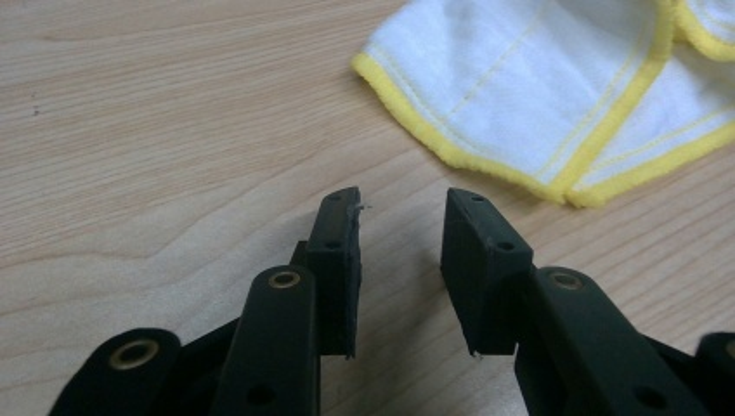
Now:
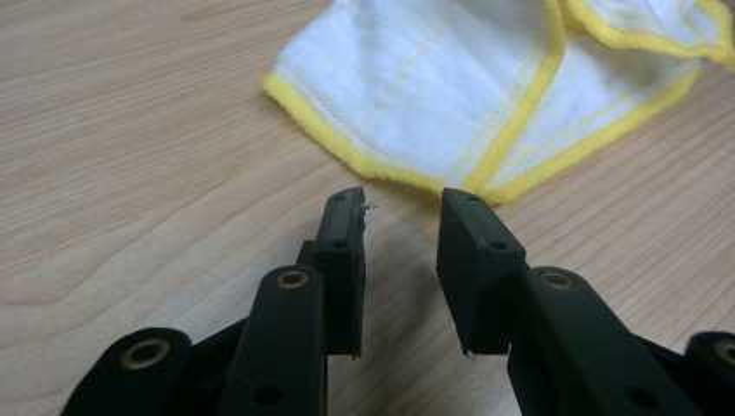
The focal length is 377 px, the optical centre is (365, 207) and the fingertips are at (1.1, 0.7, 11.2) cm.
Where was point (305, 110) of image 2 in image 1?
[394, 93]
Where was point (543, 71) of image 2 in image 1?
[641, 77]
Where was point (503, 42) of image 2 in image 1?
[601, 44]
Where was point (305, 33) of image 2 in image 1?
[398, 17]
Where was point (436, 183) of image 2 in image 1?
[529, 179]
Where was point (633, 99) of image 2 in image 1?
[725, 115]
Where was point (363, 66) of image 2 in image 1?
[454, 56]
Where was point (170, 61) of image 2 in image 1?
[255, 33]
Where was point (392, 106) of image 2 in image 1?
[483, 98]
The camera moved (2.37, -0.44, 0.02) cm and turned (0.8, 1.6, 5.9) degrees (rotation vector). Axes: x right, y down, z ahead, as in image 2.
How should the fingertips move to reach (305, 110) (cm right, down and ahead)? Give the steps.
Same point in image 1: (394, 93)
Lens distortion: small
Corrected for the turn = (394, 93) rotated by (-0.8, -1.6, -5.9) degrees = (372, 97)
Parallax in x = 372 - 305 = 67 px
Pixels from centre = 372 - 365 = 7 px
Depth = (focal length * move right - pixels from centre * move ahead) / parallax = (377 * 2.37 - 7 * 0.02) / 67 = (893.49 - 0.14) / 67 = 893.35 / 67 = 13.3 cm
Right of the camera = (x - centre x) * depth / focal length = (305 - 365) * 13.3 / 377 = -2.1 cm
Down from the camera = (y - centre y) * depth / focal length = (110 - 207) * 13.3 / 377 = -3.4 cm
Offset = (right, down, depth) - fingertips = (-2.1, -3.4, 13.3) - (1.1, 0.7, 11.2) = (-3.2, -4.1, 2.1) cm
Between the fingers? no
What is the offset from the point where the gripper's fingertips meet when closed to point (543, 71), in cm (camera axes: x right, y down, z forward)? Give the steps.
Same point in image 1: (641, 77)
Lens distortion: small
Corrected for the turn = (641, 77) rotated by (-0.8, -1.6, -5.9) degrees = (610, 59)
Parallax in x = 610 - 543 = 67 px
Pixels from centre = 610 - 365 = 245 px
Depth = (focal length * move right - pixels from centre * move ahead) / parallax = (377 * 2.37 - 245 * 0.02) / 67 = (893.49 - 4.9) / 67 = 888.59 / 67 = 13.3 cm
Right of the camera = (x - centre x) * depth / focal length = (543 - 365) * 13.3 / 377 = 6.3 cm
Down from the camera = (y - centre y) * depth / focal length = (71 - 207) * 13.3 / 377 = -4.8 cm
Offset = (right, down, depth) - fingertips = (6.3, -4.8, 13.3) - (1.1, 0.7, 11.2) = (5.2, -5.5, 2.1) cm
Between the fingers? no
